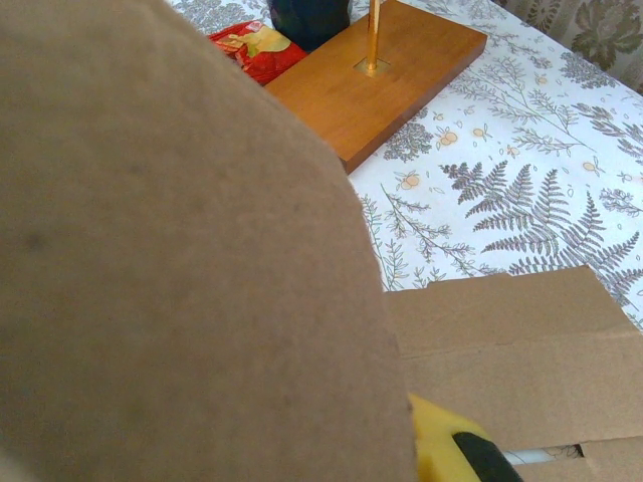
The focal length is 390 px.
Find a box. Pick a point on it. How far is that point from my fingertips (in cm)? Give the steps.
Where the fingertips would meet: at (329, 390), depth ≈ 9.3 cm
Box: at (534, 355), depth ≈ 22.8 cm
Forward = object depth - fingertip depth = 22.8 - 9.3 = 13.5 cm
Right of the fingertips ≈ 12.2 cm
Down from the fingertips ≈ 3.2 cm
Straight-line distance = sqrt(forward^2 + right^2 + down^2) = sqrt(13.5^2 + 12.2^2 + 3.2^2) = 18.5 cm
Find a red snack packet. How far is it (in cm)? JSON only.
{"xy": [259, 49], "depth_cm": 36.6}
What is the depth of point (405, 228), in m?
0.290
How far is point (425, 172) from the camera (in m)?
0.317
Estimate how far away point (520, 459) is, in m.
0.208
